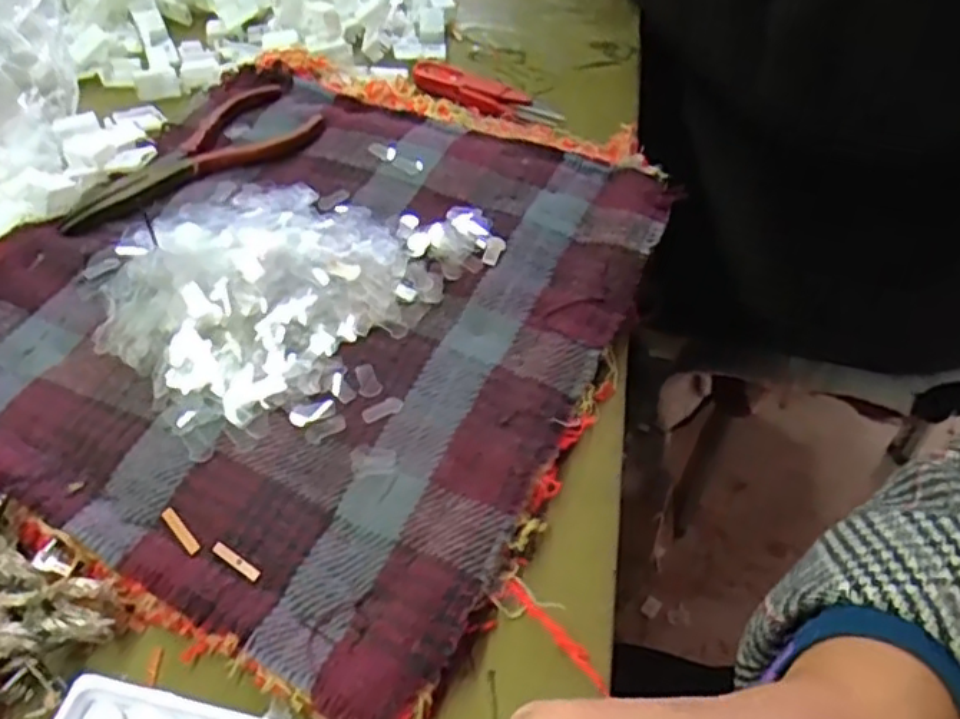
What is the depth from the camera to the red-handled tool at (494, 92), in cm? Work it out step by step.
Opposite edges: (412, 68), (560, 120)
Real size across the line of sight ≈ 10.4 cm
Size in pixels = √((560 - 412)² + (120 - 68)²) = 157 px
Focal length ≈ 810 px
Distance = focal length · real size / size in pixels = 810 · 10.4 / 157 = 53.7 cm
